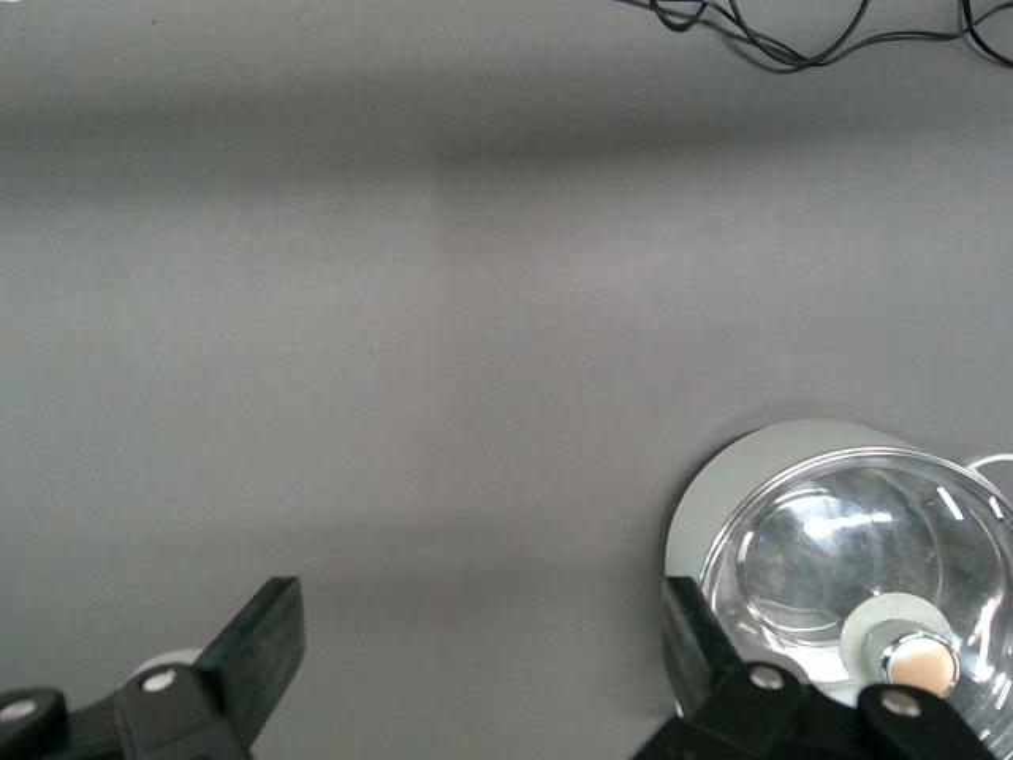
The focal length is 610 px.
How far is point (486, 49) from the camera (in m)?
0.55
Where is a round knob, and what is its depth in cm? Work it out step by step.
Position in the image: (909, 656)
Opposite edges: (886, 651), (958, 671)
Size in pixels = √((958 - 886)² + (671 - 651)²) = 75 px
Real size ≈ 4.1 cm
Distance = focal length × real size / size in pixels = 610 × 4.1 / 75 = 33.3 cm
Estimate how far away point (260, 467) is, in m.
0.59
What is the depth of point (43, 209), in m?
0.59
